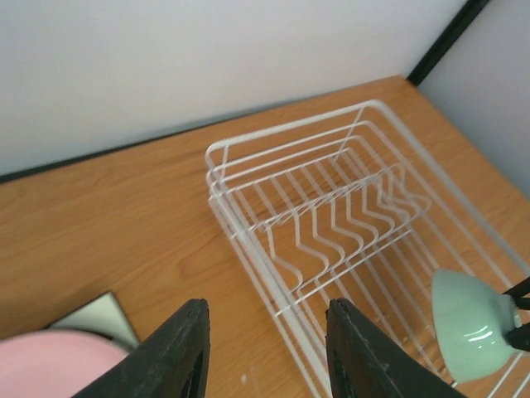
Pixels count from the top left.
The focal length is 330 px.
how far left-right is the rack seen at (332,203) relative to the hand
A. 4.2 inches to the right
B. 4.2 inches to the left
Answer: A
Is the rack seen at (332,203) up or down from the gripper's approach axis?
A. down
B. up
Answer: A
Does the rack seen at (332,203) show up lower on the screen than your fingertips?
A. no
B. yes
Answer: A
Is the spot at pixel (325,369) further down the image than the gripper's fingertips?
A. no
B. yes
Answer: B
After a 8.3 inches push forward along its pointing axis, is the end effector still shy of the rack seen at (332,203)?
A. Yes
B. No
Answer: A
